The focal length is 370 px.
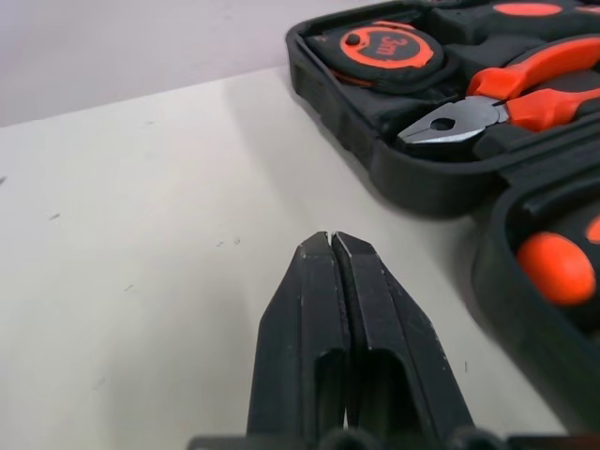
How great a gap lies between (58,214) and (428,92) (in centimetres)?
17.1

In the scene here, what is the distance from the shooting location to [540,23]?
0.191 m

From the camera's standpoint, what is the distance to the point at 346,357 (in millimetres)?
59

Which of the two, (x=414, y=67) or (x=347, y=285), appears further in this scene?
(x=414, y=67)

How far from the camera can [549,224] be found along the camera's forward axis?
12.3 centimetres

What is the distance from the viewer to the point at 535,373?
0.354 feet

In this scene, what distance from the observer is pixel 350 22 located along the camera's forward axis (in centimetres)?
21.0

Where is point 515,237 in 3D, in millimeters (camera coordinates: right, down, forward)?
(72, 4, 122)

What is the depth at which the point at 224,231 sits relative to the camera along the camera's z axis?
0.144 m

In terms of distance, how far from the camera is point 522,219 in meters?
0.122

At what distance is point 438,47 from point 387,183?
90 mm

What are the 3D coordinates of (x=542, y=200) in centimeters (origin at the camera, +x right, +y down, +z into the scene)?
(8.1, -0.9, 12.2)

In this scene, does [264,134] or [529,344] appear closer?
[529,344]

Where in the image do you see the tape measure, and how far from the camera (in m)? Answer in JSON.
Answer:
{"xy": [384, 45], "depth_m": 0.185}

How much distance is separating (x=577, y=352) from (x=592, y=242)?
0.041 metres

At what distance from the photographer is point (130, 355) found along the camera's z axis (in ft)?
0.364

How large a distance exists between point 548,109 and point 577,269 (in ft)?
0.245

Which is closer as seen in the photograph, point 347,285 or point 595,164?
point 347,285
